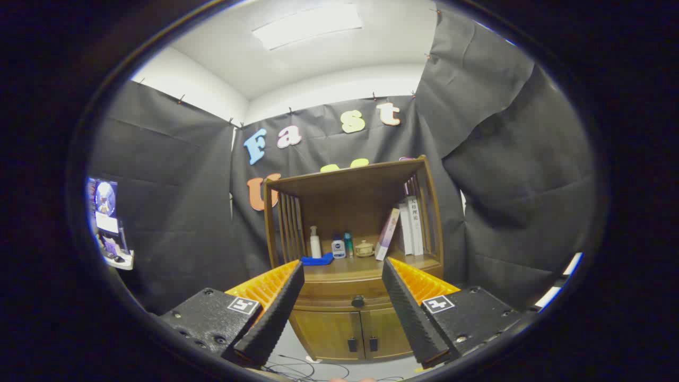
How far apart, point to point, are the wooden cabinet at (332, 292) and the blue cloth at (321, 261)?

About 23.5 centimeters

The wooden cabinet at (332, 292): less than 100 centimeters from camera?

Yes

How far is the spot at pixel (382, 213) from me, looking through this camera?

About 83.0 centimeters

